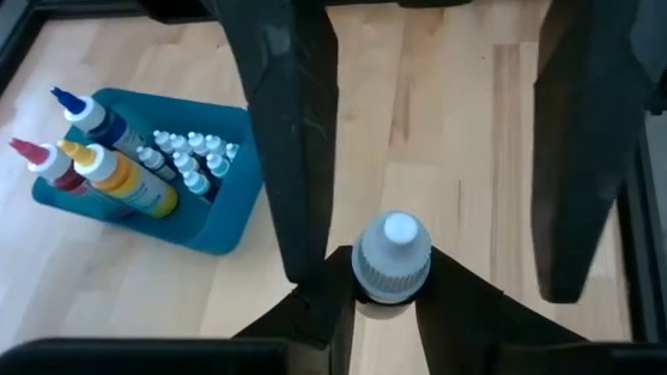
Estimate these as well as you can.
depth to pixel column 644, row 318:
254 mm
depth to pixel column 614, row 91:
63 mm
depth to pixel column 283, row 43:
73 mm
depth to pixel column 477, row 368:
64 mm
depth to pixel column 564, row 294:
68 mm
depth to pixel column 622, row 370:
34 mm
